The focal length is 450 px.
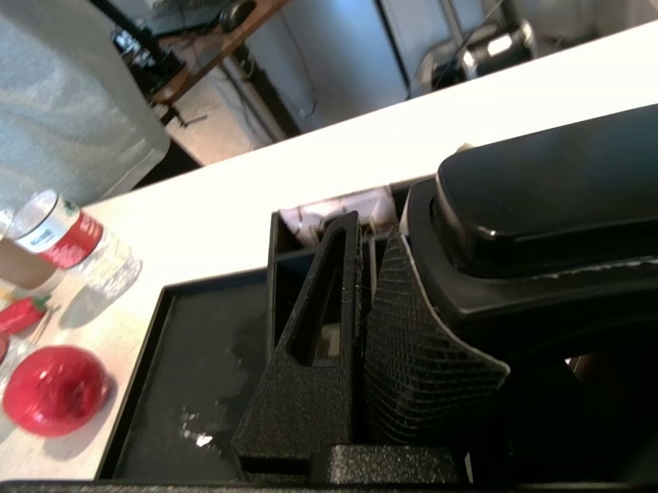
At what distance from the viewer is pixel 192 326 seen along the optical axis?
449 millimetres

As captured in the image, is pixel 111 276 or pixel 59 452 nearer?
pixel 59 452

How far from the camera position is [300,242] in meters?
0.369

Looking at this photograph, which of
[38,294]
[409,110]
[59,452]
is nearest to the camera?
[59,452]

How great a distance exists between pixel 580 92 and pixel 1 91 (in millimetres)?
710

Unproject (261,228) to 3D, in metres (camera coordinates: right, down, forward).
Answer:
(-0.074, -0.020, 0.501)

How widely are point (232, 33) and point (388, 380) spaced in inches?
42.31

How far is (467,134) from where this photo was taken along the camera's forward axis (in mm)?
444

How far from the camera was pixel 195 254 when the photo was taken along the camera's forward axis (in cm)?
52.4

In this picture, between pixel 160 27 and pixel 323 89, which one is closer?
pixel 160 27

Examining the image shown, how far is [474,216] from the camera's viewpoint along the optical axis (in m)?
0.067

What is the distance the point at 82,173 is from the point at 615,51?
0.732 metres

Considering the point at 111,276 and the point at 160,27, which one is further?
the point at 160,27

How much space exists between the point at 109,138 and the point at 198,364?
0.461 m

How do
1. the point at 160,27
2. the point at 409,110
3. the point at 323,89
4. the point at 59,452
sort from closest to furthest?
the point at 59,452 → the point at 409,110 → the point at 160,27 → the point at 323,89

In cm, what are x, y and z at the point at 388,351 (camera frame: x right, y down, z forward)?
(1.1, 1.9, 7.8)

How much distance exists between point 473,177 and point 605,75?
447mm

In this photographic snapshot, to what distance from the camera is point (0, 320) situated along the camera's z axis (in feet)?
1.820

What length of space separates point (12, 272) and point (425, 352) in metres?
0.645

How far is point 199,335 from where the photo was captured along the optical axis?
17.29 inches

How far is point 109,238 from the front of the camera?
0.518m

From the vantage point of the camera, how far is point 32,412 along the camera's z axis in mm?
394

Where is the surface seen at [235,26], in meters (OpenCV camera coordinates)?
(-0.206, -0.491, 1.012)
